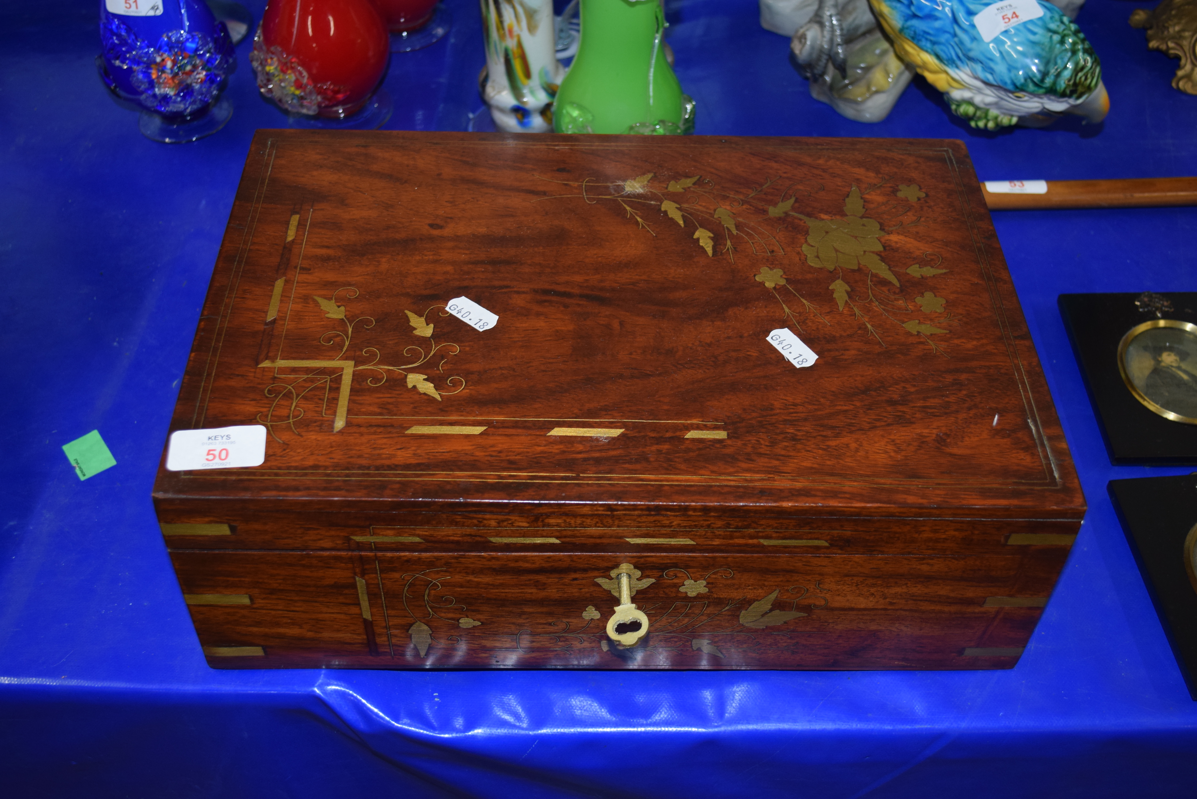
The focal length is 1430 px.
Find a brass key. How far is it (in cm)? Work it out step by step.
Pixel: (626, 610)
Endpoints: (623, 563), (628, 646)
Size in pixels = √((628 − 623)² + (646 − 563)²) = 83 px
Actual size ≈ 3.6 cm
Distance from the camera = focal length × actual size / size in pixels = 1430 × 3.6 / 83 = 62.0 cm
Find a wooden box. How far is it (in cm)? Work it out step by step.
Pixel: (614, 411)
Endpoints: (183, 397), (1052, 418)
Size in pixels = √((1052 − 183)² + (418 − 397)²) = 869 px
Actual size ≈ 38.1 cm
Distance from the camera = focal length × actual size / size in pixels = 1430 × 38.1 / 869 = 62.7 cm
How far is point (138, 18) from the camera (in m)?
0.806
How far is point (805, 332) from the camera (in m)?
0.646
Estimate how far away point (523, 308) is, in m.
0.650
